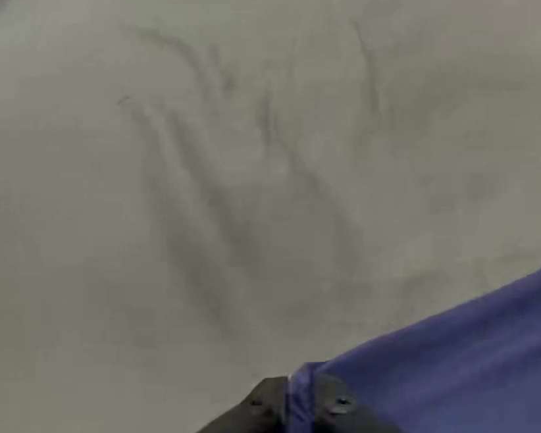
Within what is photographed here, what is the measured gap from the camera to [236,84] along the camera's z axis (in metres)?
0.322

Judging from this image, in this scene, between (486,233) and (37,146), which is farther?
(37,146)

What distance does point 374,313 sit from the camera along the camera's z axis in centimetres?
20.0

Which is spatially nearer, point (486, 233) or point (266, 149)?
point (486, 233)

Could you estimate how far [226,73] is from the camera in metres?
0.332

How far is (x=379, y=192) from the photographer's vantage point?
0.803 feet

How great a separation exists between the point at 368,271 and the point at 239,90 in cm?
19.4

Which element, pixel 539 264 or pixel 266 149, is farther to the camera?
pixel 266 149

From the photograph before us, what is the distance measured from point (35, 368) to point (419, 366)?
0.225 metres

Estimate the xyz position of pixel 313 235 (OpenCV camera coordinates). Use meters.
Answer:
(0.027, 0.012, 0.231)

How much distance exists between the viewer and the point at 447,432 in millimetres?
150

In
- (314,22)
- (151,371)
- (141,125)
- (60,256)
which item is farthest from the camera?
(314,22)

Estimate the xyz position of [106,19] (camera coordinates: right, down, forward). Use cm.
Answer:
(-22.8, -26.7, 43.8)

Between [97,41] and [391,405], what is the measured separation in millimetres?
478

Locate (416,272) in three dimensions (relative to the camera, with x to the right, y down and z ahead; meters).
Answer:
(0.087, 0.033, 0.211)

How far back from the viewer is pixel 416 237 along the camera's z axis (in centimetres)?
22.4

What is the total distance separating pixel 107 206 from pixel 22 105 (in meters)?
0.214

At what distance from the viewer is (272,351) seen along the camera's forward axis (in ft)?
0.636

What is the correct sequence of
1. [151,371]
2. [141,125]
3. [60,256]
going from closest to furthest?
1. [151,371]
2. [60,256]
3. [141,125]

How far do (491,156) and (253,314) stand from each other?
215mm

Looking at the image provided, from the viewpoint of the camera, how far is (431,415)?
154 mm

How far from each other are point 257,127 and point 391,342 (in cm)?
18.8

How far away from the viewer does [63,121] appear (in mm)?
321
